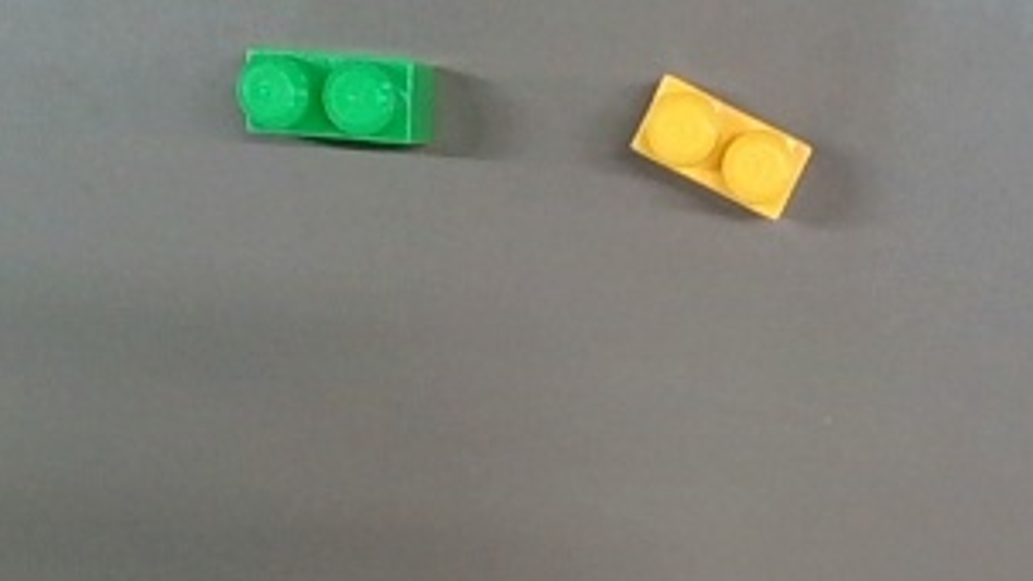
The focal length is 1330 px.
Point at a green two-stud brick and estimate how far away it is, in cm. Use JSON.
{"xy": [292, 93], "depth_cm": 48.4}
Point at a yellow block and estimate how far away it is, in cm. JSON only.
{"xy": [689, 134], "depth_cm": 49.2}
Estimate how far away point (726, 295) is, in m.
0.550
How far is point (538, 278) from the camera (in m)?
0.549
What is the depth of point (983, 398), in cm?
55.8
